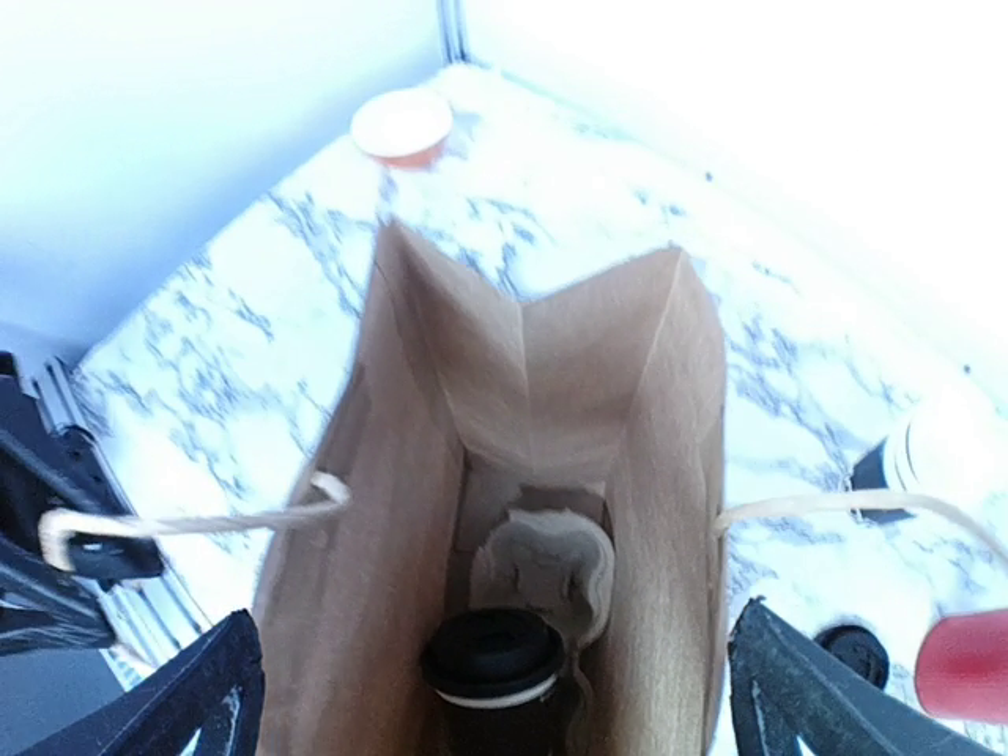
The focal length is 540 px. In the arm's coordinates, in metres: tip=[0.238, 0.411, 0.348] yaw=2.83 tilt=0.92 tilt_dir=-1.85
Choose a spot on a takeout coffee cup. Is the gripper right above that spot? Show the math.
Takeout coffee cup: at (492, 662)
Going straight down, the gripper lands at: (512, 634)
Error right in the picture ≈ -0.012 m
Error up in the picture ≈ -0.016 m
Picture right, in the arm's axes = (cos(yaw), sin(yaw)) = (cos(2.83), sin(2.83)) = (-0.952, 0.307)
Picture up, in the arm's axes = (-sin(yaw), cos(yaw)) = (-0.307, -0.952)
Move = error right × picture right + error up × picture up = -0.012 × (-0.952, 0.307) + (-0.016) × (-0.307, -0.952) = (0.016, 0.012) m
New position = tip + move = (0.238, 0.411) + (0.016, 0.012) = (0.254, 0.423) m
Length of the move = √(0.016² + 0.012²) = 0.02000 m
Lined up (within 0.02 m)? 0.02000 ≥ 0.02, so no
